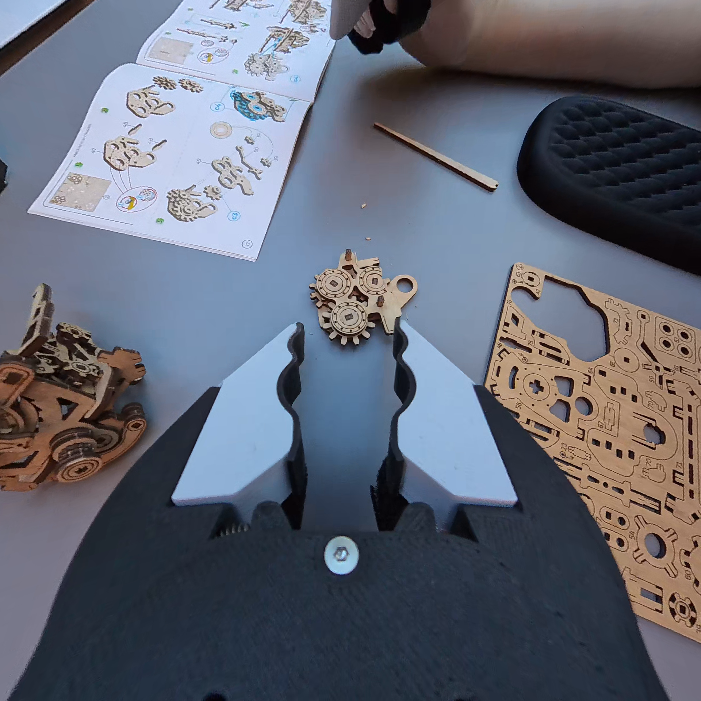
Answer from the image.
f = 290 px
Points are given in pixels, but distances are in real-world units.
measured distance pixel (311, 462) to pixel (263, 447): 7.6 centimeters
range pixel (111, 208) to pixel (231, 244): 7.9 centimeters
viewer distance to pixel (214, 190): 19.4 centimeters
est. distance pixel (183, 131) to pixel (214, 190): 5.3 centimeters
pixel (231, 244) distance to camera: 18.2 centimeters
